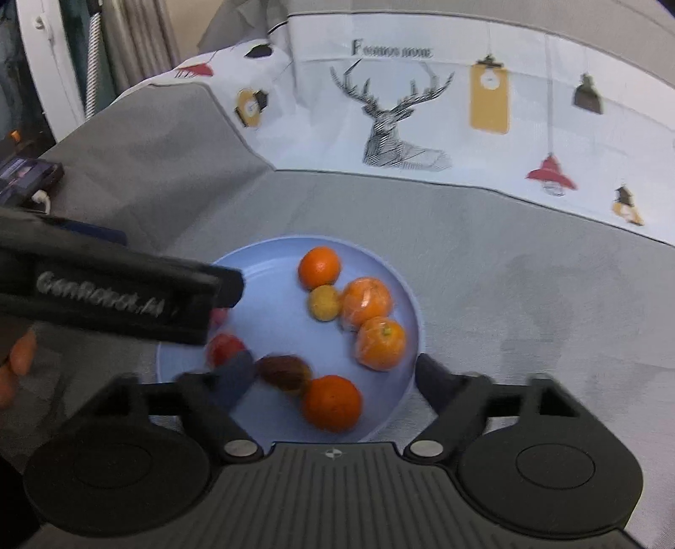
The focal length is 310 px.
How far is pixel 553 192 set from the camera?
1.101ft

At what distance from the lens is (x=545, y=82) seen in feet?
1.05

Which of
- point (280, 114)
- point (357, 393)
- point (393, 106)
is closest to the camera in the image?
point (357, 393)

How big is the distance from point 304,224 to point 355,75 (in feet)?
0.93

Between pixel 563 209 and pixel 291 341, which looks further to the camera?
pixel 563 209

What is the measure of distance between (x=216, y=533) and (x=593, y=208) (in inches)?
19.13

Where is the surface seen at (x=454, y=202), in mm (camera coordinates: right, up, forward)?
(139, 94, 341)

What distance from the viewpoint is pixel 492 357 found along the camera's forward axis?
0.21 metres

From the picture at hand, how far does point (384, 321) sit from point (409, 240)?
13.2 centimetres

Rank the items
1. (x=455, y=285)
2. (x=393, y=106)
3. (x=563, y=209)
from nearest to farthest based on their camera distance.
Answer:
1. (x=455, y=285)
2. (x=563, y=209)
3. (x=393, y=106)

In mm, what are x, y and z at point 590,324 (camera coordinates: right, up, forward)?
(229, -37, 213)

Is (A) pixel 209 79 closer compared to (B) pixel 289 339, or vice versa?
(B) pixel 289 339

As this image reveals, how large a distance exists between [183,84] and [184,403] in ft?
1.35

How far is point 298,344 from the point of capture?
0.23 m

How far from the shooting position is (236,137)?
0.37 m

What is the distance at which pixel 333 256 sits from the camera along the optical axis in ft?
0.84

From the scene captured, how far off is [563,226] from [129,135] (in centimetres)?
49.2

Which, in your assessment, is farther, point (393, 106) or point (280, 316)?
point (393, 106)

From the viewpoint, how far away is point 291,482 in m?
0.05

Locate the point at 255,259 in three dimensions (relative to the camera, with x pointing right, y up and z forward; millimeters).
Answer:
(-72, 22, 279)

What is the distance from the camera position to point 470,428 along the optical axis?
64mm

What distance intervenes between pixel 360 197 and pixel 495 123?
239 mm

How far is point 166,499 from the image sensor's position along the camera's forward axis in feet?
0.12
